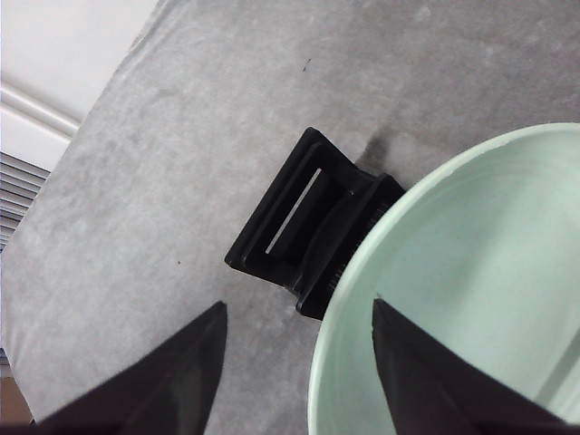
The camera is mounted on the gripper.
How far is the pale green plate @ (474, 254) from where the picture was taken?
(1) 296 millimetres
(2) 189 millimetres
2
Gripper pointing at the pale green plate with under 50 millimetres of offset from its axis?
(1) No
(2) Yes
1
